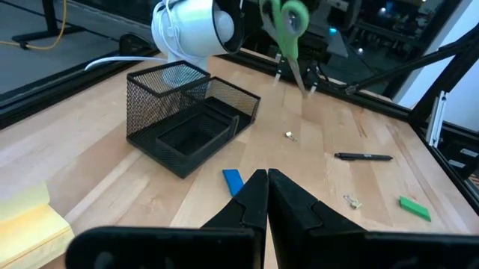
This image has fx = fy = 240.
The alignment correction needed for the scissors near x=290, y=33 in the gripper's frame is 5.4 cm right and 7.5 cm up.
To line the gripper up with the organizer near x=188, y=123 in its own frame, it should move 9.1 cm left and 5.0 cm down.
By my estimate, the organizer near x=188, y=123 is 36.4 cm from the camera.
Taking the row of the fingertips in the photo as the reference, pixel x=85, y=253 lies below it.
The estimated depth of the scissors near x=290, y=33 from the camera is 32.3 cm.
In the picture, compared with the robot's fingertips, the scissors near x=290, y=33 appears higher.
